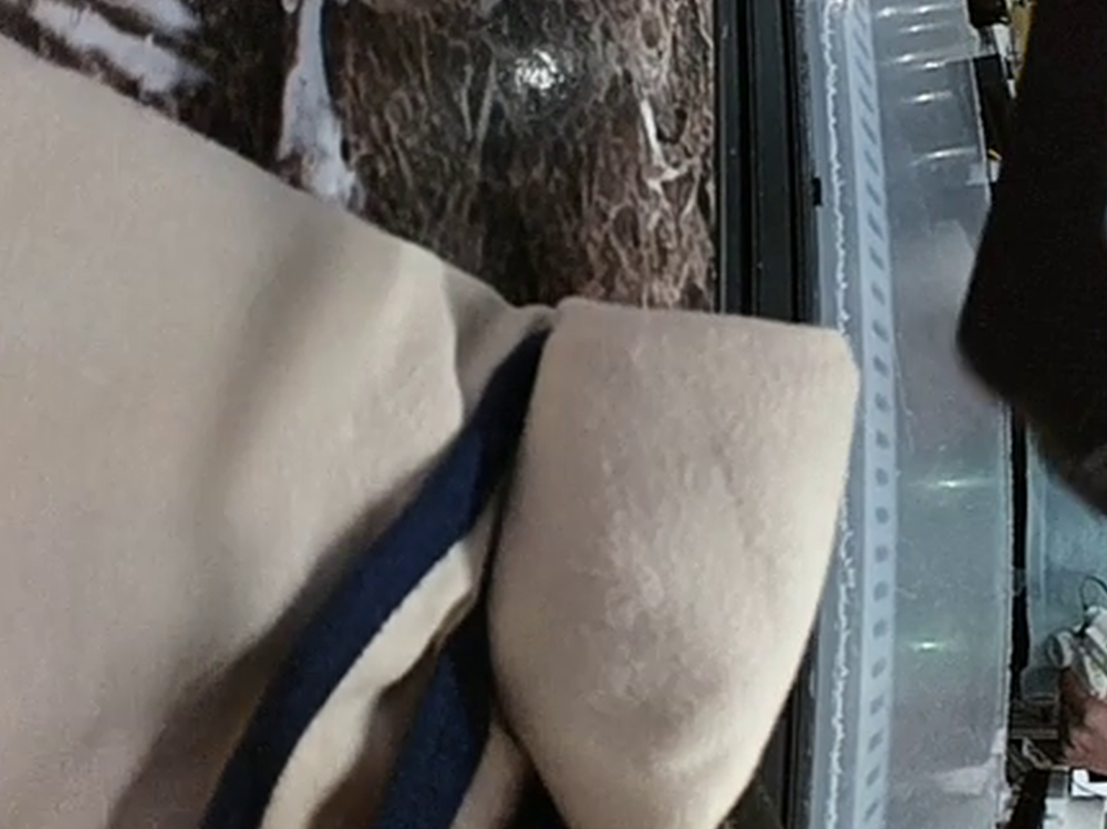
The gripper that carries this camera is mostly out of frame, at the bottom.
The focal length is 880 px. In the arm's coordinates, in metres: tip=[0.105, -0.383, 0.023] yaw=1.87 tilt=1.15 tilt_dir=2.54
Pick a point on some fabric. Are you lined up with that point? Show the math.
Fabric: pixel (140, 390)
Spot straight below the gripper: (535, 770)
Error right in the picture ≈ -0.057 m
Error up in the picture ≈ 0.043 m
Picture right, in the arm's axes = (cos(yaw), sin(yaw)) = (cos(1.87), sin(1.87)) = (-0.295, 0.956)
Picture up, in the arm's axes = (-sin(yaw), cos(yaw)) = (-0.956, -0.295)
Move = error right · picture right + error up · picture up = -0.057 · (-0.295, 0.956) + 0.043 · (-0.956, -0.295) = (-0.024, -0.067) m
New position = tip + move = (0.105, -0.383) + (-0.024, -0.067) = (0.081, -0.450) m
Length of the move = √((-0.024)² + (-0.067)²) = 0.071 m
Lined up (within 0.02 m)? 0.071 ≥ 0.02, so no
